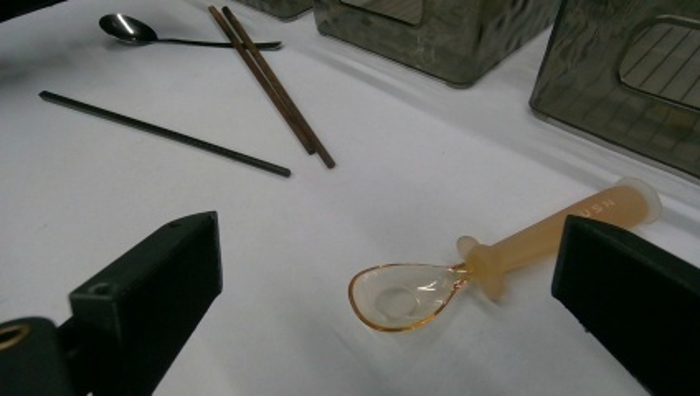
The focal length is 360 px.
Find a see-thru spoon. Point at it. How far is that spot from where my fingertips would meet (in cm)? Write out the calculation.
Where the fingertips would meet: at (377, 219), depth: about 11.2 cm
See-thru spoon: at (430, 289), depth: about 14.1 cm
Forward = object depth - fingertip depth = 14.1 - 11.2 = 2.9 cm
Right of the fingertips: about 2.3 cm
Down from the fingertips: about 2.9 cm
Straight-line distance = sqrt(forward^2 + right^2 + down^2) = sqrt(2.9^2 + 2.3^2 + 2.9^2) = 4.7 cm
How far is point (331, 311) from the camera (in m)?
0.142
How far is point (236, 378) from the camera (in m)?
0.130
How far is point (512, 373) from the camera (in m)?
0.119
